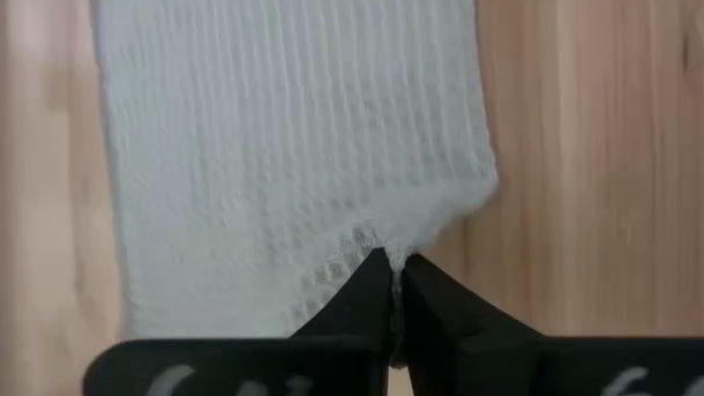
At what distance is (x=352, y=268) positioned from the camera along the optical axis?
0.493ft

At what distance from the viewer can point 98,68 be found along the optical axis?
0.700ft

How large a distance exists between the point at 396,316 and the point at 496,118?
80 mm

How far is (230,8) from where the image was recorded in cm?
17.4

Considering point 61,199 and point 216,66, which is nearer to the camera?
point 216,66

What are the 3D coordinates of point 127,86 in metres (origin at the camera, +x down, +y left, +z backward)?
(-0.060, 0.121, -0.201)

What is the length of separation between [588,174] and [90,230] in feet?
0.824

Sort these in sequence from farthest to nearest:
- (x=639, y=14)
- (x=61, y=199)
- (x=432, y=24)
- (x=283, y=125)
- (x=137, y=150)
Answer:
(x=61, y=199) → (x=137, y=150) → (x=283, y=125) → (x=432, y=24) → (x=639, y=14)

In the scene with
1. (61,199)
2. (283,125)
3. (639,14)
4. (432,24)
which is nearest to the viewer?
(639,14)

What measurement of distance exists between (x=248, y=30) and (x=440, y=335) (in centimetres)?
15.8

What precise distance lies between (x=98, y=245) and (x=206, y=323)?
0.089 metres

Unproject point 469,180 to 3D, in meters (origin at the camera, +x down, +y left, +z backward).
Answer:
(-0.006, -0.042, -0.134)

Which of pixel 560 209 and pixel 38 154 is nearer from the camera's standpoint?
pixel 560 209

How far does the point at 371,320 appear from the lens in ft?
0.209

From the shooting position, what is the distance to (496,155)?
13.0 cm

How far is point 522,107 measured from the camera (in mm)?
127

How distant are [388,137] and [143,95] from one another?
137mm

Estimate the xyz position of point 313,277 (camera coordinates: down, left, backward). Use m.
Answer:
(0.034, 0.016, -0.159)

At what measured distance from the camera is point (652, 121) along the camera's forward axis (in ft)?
0.369

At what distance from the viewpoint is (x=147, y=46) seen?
0.194 metres

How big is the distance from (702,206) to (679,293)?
1.06 inches

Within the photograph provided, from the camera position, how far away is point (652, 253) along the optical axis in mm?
113
